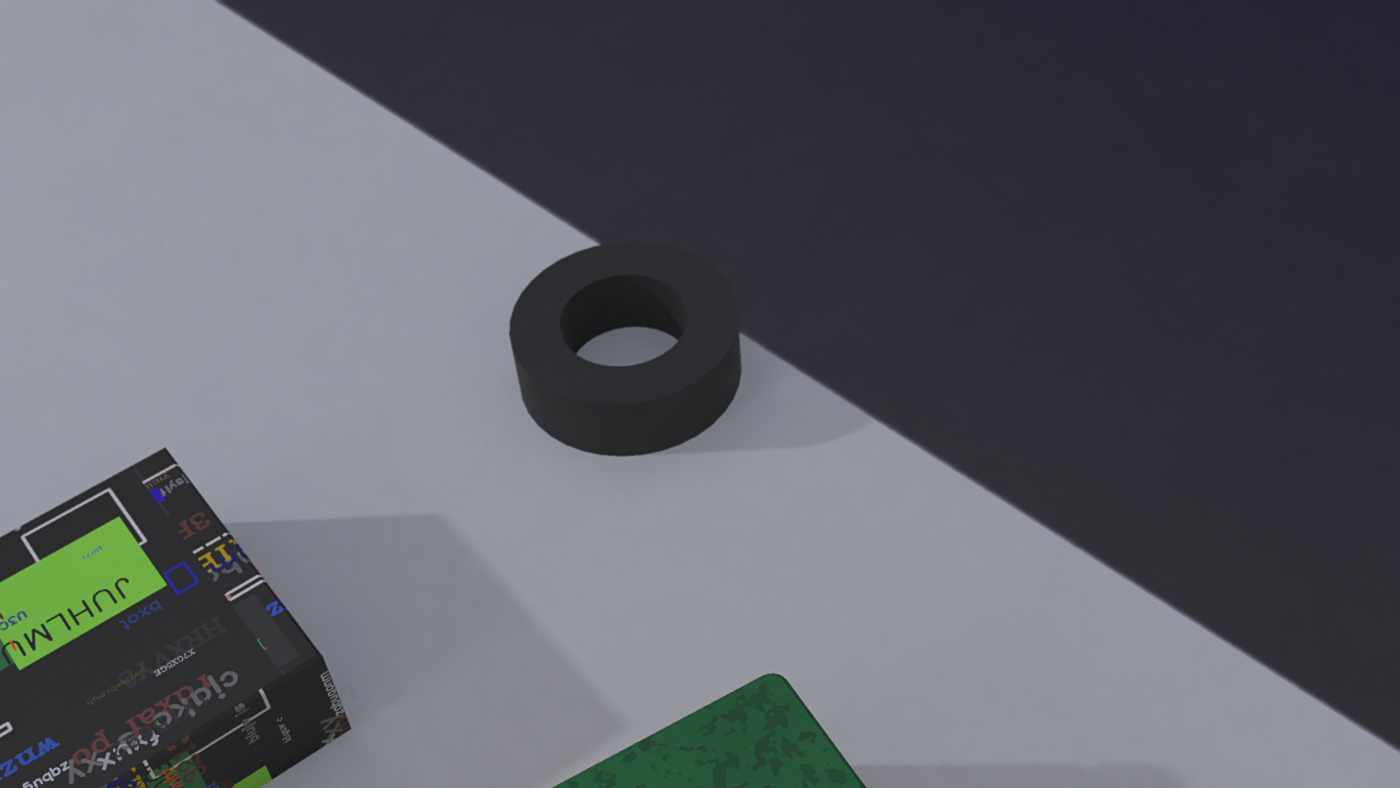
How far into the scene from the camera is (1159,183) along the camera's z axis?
173.5 cm

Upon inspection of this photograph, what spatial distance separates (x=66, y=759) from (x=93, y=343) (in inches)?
6.03

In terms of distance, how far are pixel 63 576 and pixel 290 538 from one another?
5.7 cm

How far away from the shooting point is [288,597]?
402 millimetres

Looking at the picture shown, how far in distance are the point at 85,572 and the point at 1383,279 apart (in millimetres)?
1479

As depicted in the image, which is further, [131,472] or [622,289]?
[622,289]

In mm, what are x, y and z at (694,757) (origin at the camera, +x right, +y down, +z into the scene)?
(-1, 68, 326)

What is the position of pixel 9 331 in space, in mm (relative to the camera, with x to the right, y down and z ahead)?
(-187, -17, 469)

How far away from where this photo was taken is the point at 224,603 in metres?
0.366

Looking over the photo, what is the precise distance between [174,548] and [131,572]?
10 millimetres

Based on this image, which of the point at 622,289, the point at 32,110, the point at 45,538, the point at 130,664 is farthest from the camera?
the point at 32,110

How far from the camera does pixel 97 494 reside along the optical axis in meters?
0.388

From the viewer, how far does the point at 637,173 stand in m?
1.794

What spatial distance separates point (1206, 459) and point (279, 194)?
3.754 ft

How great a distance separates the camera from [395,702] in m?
0.381

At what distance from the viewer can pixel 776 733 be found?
329 mm

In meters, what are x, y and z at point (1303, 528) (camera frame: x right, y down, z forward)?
(0.501, 0.112, 1.437)

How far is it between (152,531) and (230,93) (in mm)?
199

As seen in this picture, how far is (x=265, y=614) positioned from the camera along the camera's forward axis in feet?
1.191

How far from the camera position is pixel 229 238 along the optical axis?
0.489m

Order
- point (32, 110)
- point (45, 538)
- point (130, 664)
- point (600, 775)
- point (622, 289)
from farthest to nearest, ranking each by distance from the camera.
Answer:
point (32, 110), point (622, 289), point (45, 538), point (130, 664), point (600, 775)

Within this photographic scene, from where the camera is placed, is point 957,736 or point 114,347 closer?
point 957,736
